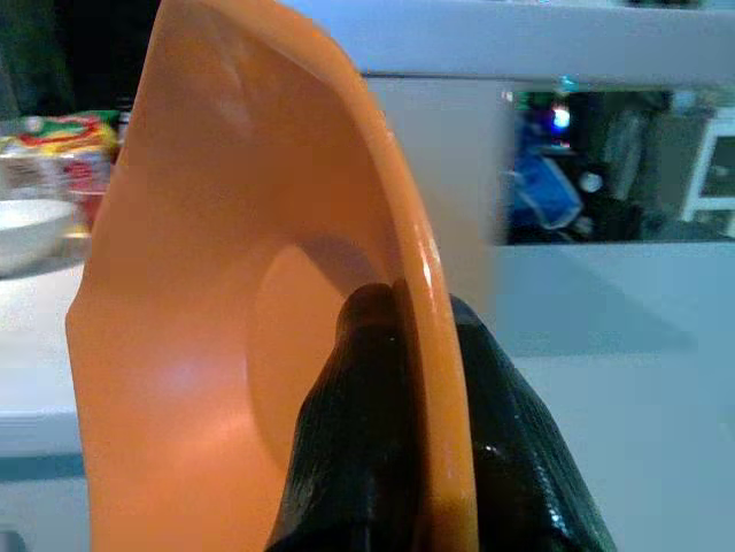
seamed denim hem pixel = no seamed denim hem in this image
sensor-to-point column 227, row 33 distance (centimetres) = 9
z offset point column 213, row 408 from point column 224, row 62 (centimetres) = 7
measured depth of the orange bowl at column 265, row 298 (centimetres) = 15
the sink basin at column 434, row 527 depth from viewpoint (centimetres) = no sink basin in this image
